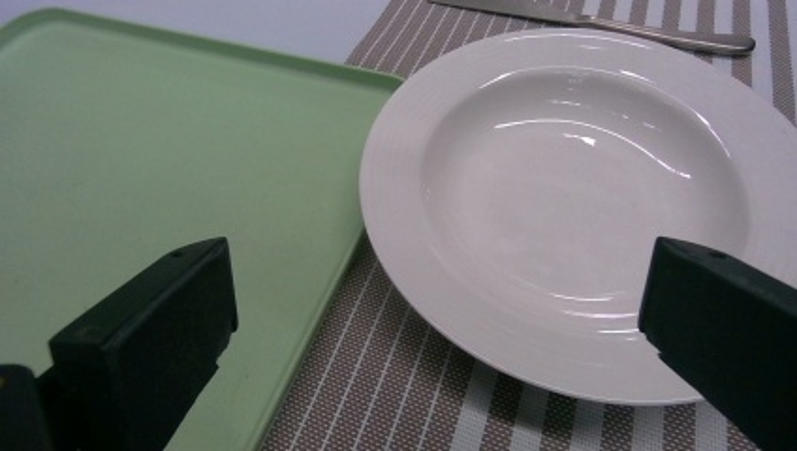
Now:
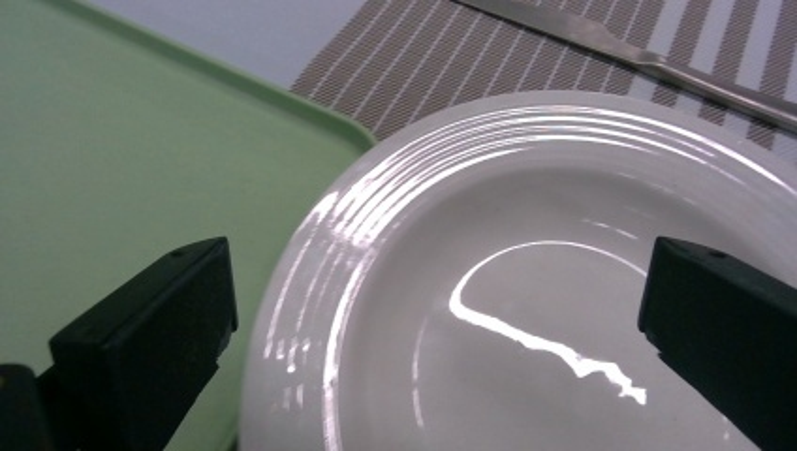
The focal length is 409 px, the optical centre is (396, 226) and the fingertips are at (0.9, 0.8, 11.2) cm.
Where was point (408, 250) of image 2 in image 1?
[442, 138]
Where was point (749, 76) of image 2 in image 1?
[654, 20]
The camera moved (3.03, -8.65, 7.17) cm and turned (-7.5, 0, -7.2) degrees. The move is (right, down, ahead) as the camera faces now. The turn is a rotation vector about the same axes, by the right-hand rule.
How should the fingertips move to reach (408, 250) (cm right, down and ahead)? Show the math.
In image 1: (442, 138)
Lens distortion: small
Corrected for the turn = (442, 138) rotated by (7.5, 0, 7.2) degrees = (458, 87)
Parallax in y = 87 − 250 = -163 px
Pixels from centre = 87 − 226 = -139 px
Depth = (focal length × move down − pixels from centre × move ahead) ÷ parallax = (409 × (-8.65) − (-139) × 7.17) ÷ (-163) = (-3537.85 − (-996.63)) ÷ (-163) = -2541.22 ÷ (-163) = 15.6 cm
Right of the camera = (x − centre x) × depth ÷ focal length = (408 − 396) × 15.6 ÷ 409 = 0.5 cm
Down from the camera = (y − centre y) × depth ÷ focal length = (250 − 226) × 15.6 ÷ 409 = 0.9 cm
From the fingertips = (right, down, depth) − fingertips = (0.5, 0.9, 15.6) − (0.9, 0.8, 11.2) = (-0.4, 0.1, 4.4) cm
Would closing now pinch that exact spot? no
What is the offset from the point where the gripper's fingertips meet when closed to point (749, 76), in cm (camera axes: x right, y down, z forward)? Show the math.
In image 1: (654, 20)
Lens distortion: small
Corrected for the turn = (654, 20) rotated by (7.5, 0, 7.2) degrees = (702, -14)
Parallax in y = -14 − 76 = -90 px
Pixels from centre = -14 − 226 = -240 px
Depth = (focal length × move down − pixels from centre × move ahead) ÷ parallax = (409 × (-8.65) − (-240) × 7.17) ÷ (-90) = (-3537.85 − (-1720.8)) ÷ (-90) = -1817.05 ÷ (-90) = 20.2 cm
Right of the camera ≈ 17.6 cm
Down from the camera ≈ -7.5 cm
From the fingertips = (right, down, depth) − fingertips = (17.6, -7.5, 20.2) − (0.9, 0.8, 11.2) = (16.7, -8.3, 9.0) cm
Would closing now pinch that exact spot? no
